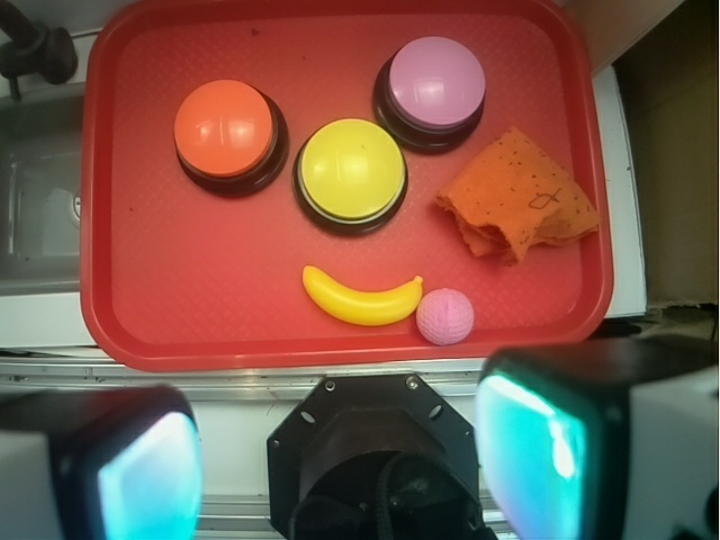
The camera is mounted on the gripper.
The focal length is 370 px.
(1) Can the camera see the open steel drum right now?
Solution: No
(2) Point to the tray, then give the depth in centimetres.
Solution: 135,326, 28 cm
